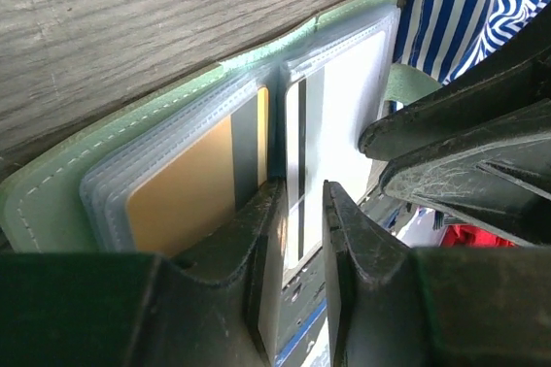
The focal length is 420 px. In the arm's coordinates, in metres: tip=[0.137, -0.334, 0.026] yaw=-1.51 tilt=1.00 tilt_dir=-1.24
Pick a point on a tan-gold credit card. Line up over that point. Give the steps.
Tan-gold credit card: at (189, 197)
Where the gripper would land: (297, 184)
Error right in the picture ≈ -0.043 m
Error up in the picture ≈ 0.030 m (measured in the arm's xy plane; from this camera angle, the point appears below the landing spot)
Picture right, in the arm's axes = (cos(yaw), sin(yaw)) = (cos(-1.51), sin(-1.51)) = (0.061, -0.998)
Picture up, in the arm's axes = (-sin(yaw), cos(yaw)) = (0.998, 0.061)
Move = error right × picture right + error up × picture up = -0.043 × (0.061, -0.998) + 0.030 × (0.998, 0.061) = (0.027, 0.045) m
Target = tip + move = (0.137, -0.334) + (0.027, 0.045) = (0.164, -0.289) m
Distance to move = √(0.027² + 0.045²) = 0.052 m
Lined up already (within 0.02 m)? 0.052 ≥ 0.02, so no
